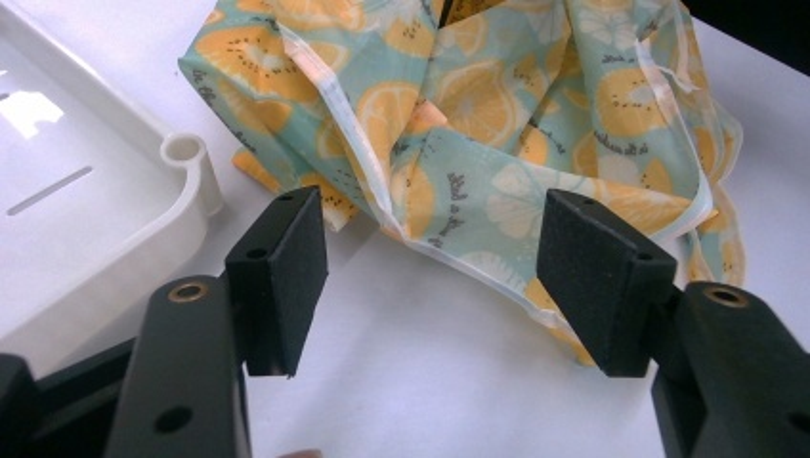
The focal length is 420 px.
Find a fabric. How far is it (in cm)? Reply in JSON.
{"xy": [436, 119], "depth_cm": 17.9}
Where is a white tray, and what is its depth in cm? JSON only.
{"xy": [111, 199], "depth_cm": 18.6}
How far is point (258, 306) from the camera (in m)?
0.076
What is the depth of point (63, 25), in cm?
23.6
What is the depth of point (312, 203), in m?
0.102
